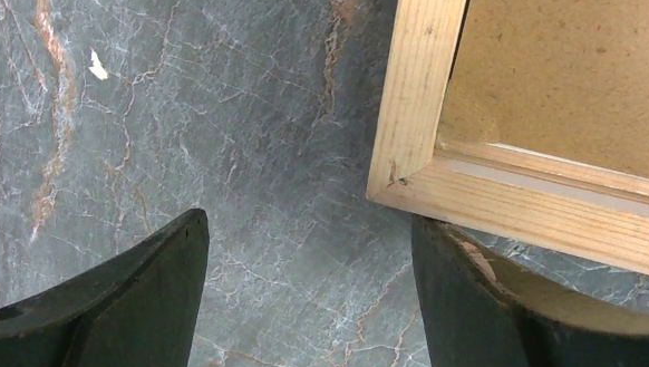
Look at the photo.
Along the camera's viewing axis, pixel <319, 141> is 15 centimetres out.
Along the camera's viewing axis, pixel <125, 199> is 19 centimetres out.
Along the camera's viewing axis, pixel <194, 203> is 18 centimetres out.
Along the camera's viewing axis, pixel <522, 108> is 13 centimetres out.
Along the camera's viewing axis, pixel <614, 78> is 12 centimetres out.
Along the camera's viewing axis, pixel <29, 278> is 23 centimetres out.
